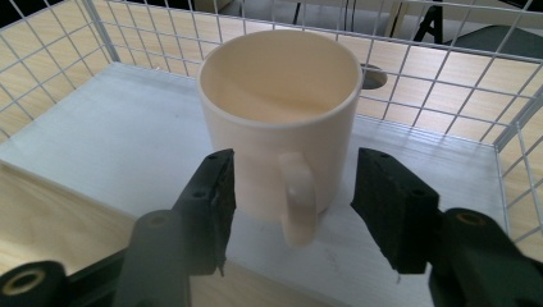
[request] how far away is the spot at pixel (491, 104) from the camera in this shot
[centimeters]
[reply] 26.9 centimeters.
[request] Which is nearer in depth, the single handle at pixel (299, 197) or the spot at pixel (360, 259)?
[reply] It looks like the single handle at pixel (299, 197) is nearer.
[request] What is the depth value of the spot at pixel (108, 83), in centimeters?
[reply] 29.8 centimeters from the camera.
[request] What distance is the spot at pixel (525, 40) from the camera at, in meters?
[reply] About 0.893 meters from the camera.
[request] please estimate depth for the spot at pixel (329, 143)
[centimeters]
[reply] The depth is 12.4 centimeters.
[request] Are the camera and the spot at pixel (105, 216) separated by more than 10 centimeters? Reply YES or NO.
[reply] YES
